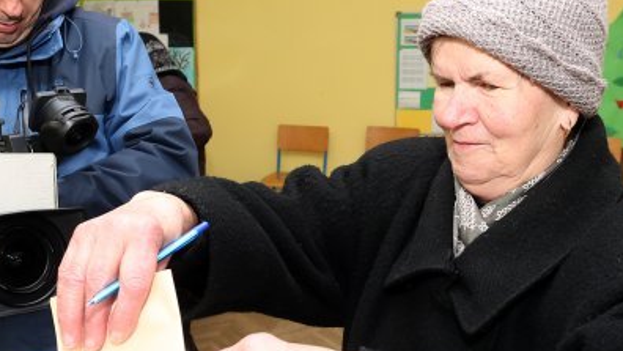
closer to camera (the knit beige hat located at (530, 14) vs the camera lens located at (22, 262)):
knit beige hat
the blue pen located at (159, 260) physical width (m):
0.008
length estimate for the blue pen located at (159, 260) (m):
0.128
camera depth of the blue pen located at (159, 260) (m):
0.837
